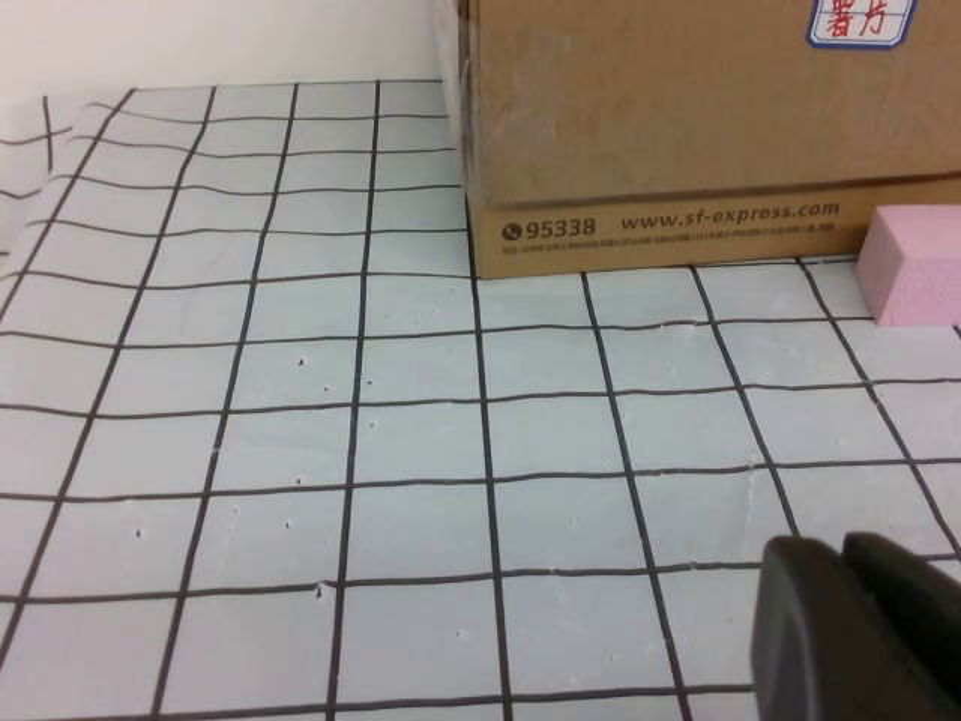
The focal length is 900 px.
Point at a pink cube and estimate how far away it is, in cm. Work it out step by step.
Location: (916, 265)
Edge pixels: (907, 205), (907, 325)
Apparent span = 325 - 205 = 120 px
Actual span ≈ 4.9 cm
Distance from the camera = focal length · actual span / apparent span = 900 · 4.9 / 120 = 36.8 cm
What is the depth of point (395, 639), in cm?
26.8
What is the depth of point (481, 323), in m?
0.38
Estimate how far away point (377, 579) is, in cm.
28.3
